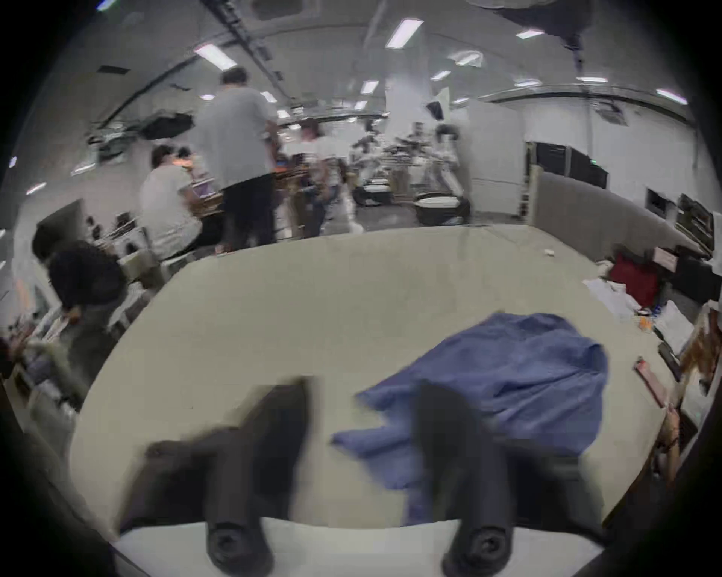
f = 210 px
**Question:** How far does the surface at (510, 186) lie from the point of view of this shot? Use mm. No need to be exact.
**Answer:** 2503 mm

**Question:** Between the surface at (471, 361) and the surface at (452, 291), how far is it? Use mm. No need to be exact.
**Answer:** 231 mm

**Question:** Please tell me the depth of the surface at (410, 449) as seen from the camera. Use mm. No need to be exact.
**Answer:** 230 mm

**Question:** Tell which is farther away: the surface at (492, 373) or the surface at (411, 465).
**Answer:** the surface at (492, 373)

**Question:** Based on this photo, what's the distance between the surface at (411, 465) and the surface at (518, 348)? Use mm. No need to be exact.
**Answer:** 300 mm

